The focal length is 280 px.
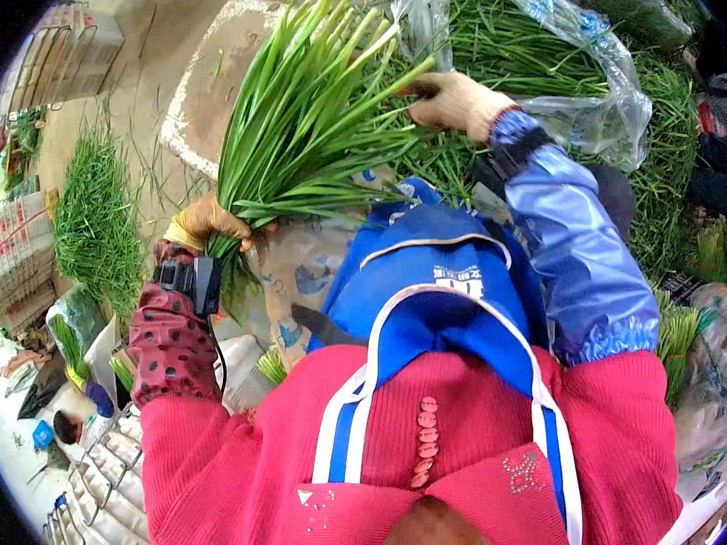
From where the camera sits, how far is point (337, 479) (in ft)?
0.387

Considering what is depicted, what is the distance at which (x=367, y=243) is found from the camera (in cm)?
35.9

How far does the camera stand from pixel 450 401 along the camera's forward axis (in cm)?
17.4

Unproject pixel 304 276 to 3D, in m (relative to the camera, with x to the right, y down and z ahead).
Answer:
(-0.077, 0.005, 0.358)

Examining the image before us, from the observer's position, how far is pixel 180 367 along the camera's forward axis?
0.223m

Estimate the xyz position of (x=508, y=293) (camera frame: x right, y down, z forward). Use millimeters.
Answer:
(159, 22, 277)

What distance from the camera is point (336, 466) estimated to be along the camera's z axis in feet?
0.405

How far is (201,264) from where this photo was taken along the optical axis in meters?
0.293

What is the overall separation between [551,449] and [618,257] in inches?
6.90

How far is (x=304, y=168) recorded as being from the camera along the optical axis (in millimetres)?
296

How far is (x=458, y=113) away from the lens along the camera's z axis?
254 mm

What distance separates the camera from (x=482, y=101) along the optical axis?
23.3 cm

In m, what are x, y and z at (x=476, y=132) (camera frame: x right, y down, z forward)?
(0.116, -0.148, 0.247)

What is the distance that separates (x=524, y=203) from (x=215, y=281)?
0.347m
